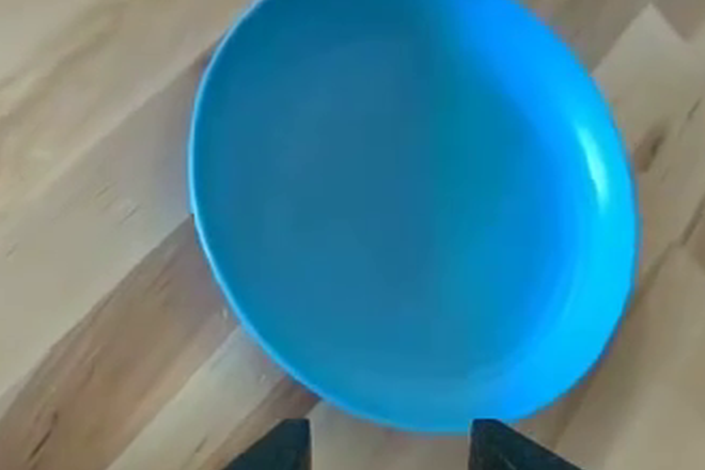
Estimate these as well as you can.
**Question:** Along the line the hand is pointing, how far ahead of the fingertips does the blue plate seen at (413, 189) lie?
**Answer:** roughly 0.212 meters

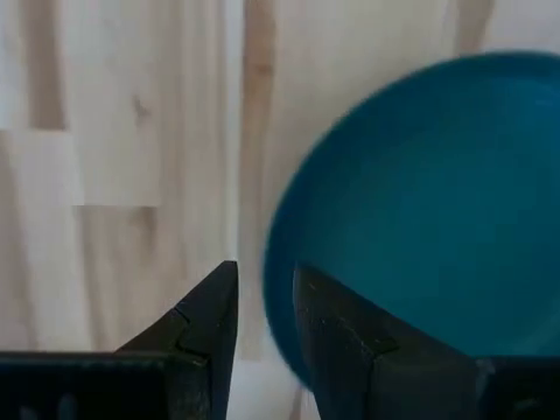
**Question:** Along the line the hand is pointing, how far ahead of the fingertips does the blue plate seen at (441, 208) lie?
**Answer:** roughly 0.091 meters

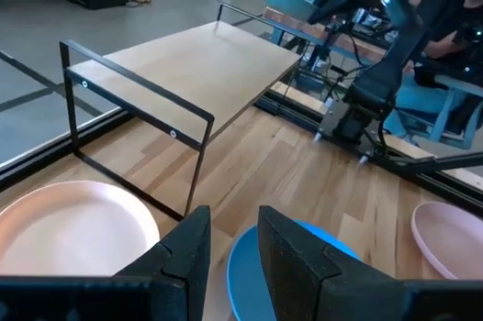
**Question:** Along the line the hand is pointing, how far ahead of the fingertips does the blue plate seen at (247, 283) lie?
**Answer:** roughly 0.190 meters

